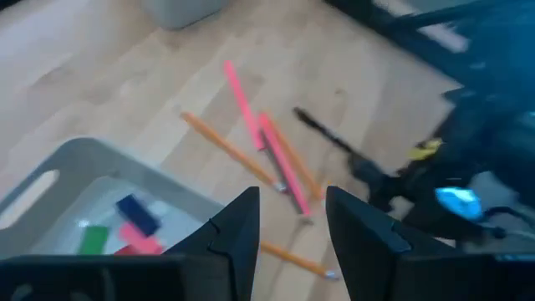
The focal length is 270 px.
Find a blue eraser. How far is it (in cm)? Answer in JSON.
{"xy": [132, 210], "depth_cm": 29.9}
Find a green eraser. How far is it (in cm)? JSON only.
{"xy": [97, 232], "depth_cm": 27.7}
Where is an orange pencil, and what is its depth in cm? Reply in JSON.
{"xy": [194, 121], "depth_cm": 37.1}
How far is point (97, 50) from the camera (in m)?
0.377
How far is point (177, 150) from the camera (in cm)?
34.8
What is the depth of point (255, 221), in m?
0.088
